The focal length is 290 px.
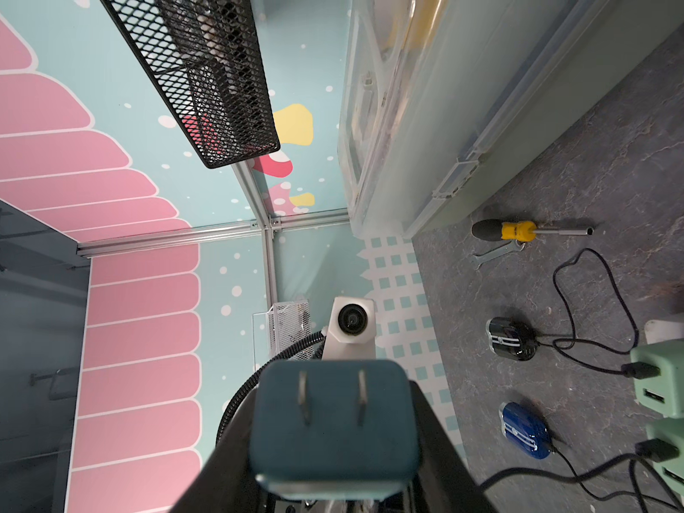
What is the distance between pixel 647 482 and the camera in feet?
1.005

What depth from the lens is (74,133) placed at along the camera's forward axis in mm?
469

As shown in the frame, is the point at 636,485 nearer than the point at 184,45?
No

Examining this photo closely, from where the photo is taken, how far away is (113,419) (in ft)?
2.347

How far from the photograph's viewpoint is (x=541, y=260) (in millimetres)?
390

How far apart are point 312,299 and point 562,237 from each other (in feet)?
2.018

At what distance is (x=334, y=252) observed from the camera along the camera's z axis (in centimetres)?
88.9

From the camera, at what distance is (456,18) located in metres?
0.205

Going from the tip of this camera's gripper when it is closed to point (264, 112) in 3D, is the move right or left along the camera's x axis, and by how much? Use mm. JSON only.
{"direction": "left", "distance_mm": 72}

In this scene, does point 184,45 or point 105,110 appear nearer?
point 184,45

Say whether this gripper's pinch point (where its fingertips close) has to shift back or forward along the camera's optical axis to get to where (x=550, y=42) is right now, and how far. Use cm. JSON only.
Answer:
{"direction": "forward", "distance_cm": 11.1}

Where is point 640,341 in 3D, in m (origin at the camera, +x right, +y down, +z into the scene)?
(0.287, 0.076, 0.291)

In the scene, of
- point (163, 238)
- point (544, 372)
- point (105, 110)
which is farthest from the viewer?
point (163, 238)

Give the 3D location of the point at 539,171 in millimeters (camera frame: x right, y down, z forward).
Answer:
(251, -102, 375)

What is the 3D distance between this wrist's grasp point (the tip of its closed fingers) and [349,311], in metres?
0.137

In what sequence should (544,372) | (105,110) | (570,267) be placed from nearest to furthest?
(570,267), (544,372), (105,110)

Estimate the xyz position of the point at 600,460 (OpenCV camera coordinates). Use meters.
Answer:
(0.299, 0.220, 0.352)

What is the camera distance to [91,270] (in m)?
0.812

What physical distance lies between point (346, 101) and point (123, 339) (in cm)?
82.0

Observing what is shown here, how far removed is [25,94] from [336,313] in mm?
555

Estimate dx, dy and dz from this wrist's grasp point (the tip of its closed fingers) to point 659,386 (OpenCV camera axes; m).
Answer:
(0.223, 0.035, 0.115)

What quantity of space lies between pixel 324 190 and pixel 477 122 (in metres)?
0.529

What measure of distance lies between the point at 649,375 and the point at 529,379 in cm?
26.6

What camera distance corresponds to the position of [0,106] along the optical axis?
1.319ft

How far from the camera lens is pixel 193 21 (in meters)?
0.198

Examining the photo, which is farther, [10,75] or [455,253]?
[455,253]

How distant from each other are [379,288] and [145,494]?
75.5cm
